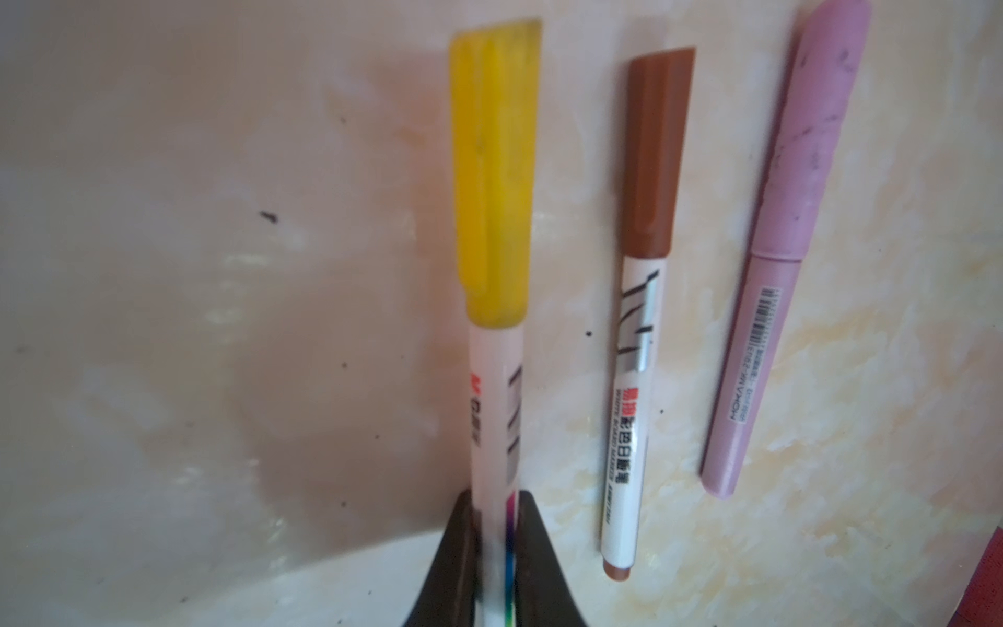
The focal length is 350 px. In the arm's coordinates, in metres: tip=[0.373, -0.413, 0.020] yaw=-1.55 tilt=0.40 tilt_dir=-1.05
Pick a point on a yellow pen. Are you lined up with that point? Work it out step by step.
Yellow pen: pixel (497, 392)
Going straight down, the gripper lands at: (491, 509)
Offset right in the picture ≈ -0.005 m
Offset up in the picture ≈ 0.043 m
Picture right, in the arm's axes = (cos(yaw), sin(yaw)) = (cos(-1.55), sin(-1.55)) = (0.021, -1.000)
Picture up, in the arm's axes = (-sin(yaw), cos(yaw)) = (1.000, 0.021)
Move = offset right · picture right + offset up · picture up = -0.005 · (0.021, -1.000) + 0.043 · (1.000, 0.021) = (0.043, 0.006) m
Goal = tip + move = (0.373, -0.413) + (0.043, 0.006) = (0.416, -0.407) m
Distance to move = √(0.043² + 0.006²) = 0.043 m
Lined up (within 0.02 m)? 0.043 ≥ 0.02, so no
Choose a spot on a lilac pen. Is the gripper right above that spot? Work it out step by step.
Lilac pen: pixel (770, 304)
Going straight down, the gripper lands at: (491, 509)
Offset right in the picture ≈ 0.084 m
Offset up in the picture ≈ 0.047 m
Picture right, in the arm's axes = (cos(yaw), sin(yaw)) = (cos(-1.55), sin(-1.55)) = (0.021, -1.000)
Picture up, in the arm's axes = (-sin(yaw), cos(yaw)) = (1.000, 0.021)
Move = offset right · picture right + offset up · picture up = 0.084 · (0.021, -1.000) + 0.047 · (1.000, 0.021) = (0.049, -0.083) m
Goal = tip + move = (0.373, -0.413) + (0.049, -0.083) = (0.422, -0.496) m
Distance to move = √(0.049² + (-0.083)²) = 0.096 m
Lined up (within 0.02 m)? 0.096 ≥ 0.02, so no
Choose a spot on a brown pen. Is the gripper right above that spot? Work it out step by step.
Brown pen: pixel (632, 381)
Going straight down, the gripper lands at: (491, 509)
Offset right in the picture ≈ 0.039 m
Offset up in the picture ≈ 0.031 m
Picture right, in the arm's axes = (cos(yaw), sin(yaw)) = (cos(-1.55), sin(-1.55)) = (0.021, -1.000)
Picture up, in the arm's axes = (-sin(yaw), cos(yaw)) = (1.000, 0.021)
Move = offset right · picture right + offset up · picture up = 0.039 · (0.021, -1.000) + 0.031 · (1.000, 0.021) = (0.032, -0.038) m
Goal = tip + move = (0.373, -0.413) + (0.032, -0.038) = (0.405, -0.451) m
Distance to move = √(0.032² + (-0.038)²) = 0.050 m
Lined up (within 0.02 m)? 0.050 ≥ 0.02, so no
